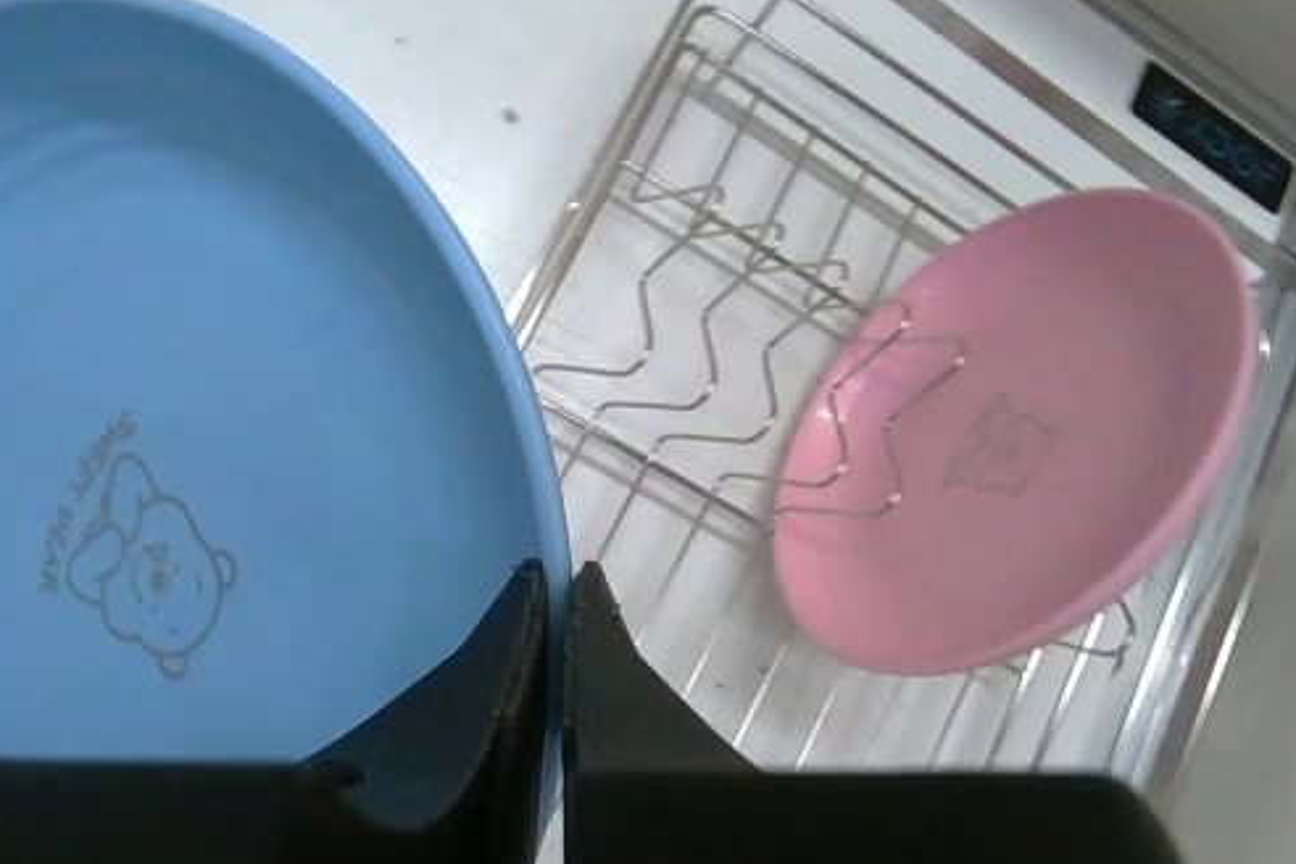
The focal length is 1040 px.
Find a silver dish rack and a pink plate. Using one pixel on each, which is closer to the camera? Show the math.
Silver dish rack: at (820, 127), depth ≈ 48.0 cm
Pink plate: at (1047, 467), depth ≈ 36.2 cm
Compare the depths: 36.2 < 48.0
Closer: pink plate
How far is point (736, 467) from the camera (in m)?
0.463
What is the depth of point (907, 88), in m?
0.493
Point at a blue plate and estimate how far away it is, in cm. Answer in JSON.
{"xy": [159, 457], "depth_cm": 19.1}
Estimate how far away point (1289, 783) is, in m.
0.517
